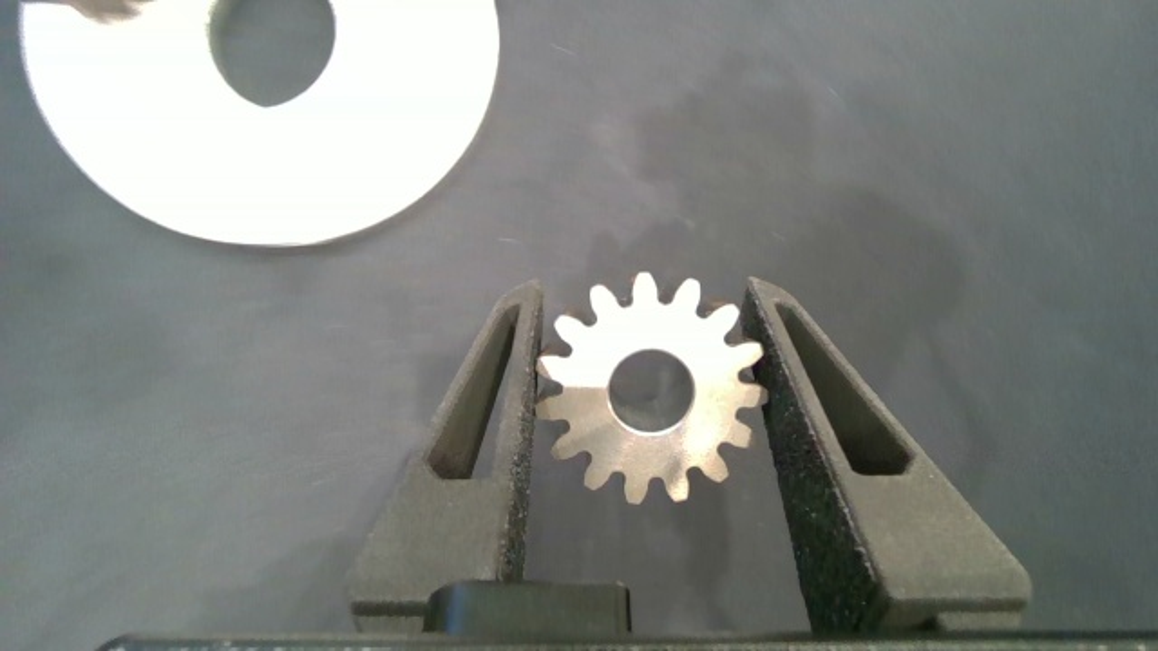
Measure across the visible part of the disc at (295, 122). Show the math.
Physical size ≈ 13.6 cm
Edge pixels: (46, 122), (480, 122)
Size in the image = 480 - 46 = 434 px
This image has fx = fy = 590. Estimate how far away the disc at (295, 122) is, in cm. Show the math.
Distance from the camera = focal length × physical size / size in the image = 590 × 13.6 / 434 = 18.5 cm
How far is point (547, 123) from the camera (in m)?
0.203
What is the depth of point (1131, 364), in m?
0.214
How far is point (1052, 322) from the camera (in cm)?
21.2
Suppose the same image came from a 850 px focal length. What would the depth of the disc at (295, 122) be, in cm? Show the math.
Distance from the camera = focal length × physical size / size in the image = 850 × 13.6 / 434 = 26.6 cm
